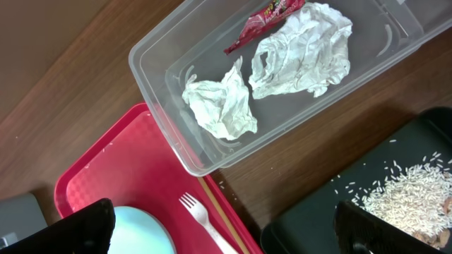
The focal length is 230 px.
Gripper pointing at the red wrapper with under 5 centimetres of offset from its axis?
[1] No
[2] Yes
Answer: 1
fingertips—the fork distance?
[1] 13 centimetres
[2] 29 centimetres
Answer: 2
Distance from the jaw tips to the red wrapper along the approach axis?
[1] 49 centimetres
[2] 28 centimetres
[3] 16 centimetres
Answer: 2
